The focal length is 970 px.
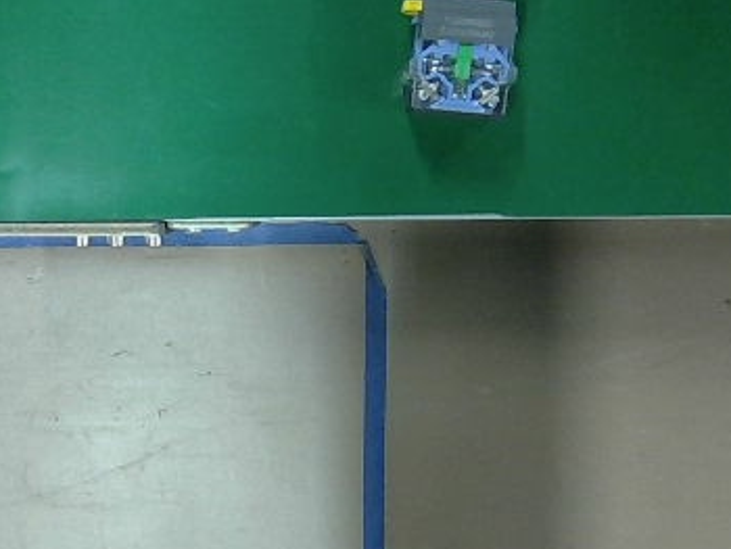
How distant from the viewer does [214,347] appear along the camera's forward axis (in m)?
0.449

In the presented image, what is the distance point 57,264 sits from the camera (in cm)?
44.1

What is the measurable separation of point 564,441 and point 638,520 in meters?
0.054

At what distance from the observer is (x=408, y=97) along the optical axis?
1.211 ft

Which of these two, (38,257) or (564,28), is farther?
(38,257)

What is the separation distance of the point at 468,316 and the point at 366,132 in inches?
4.69

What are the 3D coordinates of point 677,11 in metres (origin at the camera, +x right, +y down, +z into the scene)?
(0.114, -0.096, 0.373)

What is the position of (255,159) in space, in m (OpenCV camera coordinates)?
(-0.042, -0.043, 0.369)

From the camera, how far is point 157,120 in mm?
367

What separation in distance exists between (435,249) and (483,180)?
3.13 inches

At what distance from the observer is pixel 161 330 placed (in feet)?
1.465

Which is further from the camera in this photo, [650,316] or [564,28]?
[650,316]

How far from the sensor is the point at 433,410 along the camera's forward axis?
1.497 feet

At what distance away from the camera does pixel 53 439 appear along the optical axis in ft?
1.475

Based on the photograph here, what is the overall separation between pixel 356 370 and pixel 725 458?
0.590 feet

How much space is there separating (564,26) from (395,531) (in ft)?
0.790

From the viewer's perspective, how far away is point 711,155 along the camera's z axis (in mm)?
377

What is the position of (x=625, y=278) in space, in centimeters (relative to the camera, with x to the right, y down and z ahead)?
(11.9, 0.2, 45.4)

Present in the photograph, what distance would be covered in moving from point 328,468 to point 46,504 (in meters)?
0.138

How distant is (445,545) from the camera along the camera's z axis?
0.464 m
